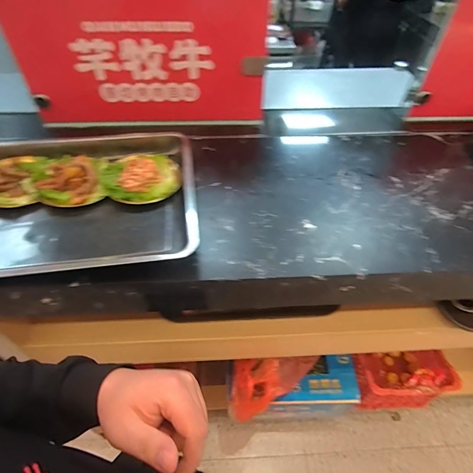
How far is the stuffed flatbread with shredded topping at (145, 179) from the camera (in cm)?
71.2
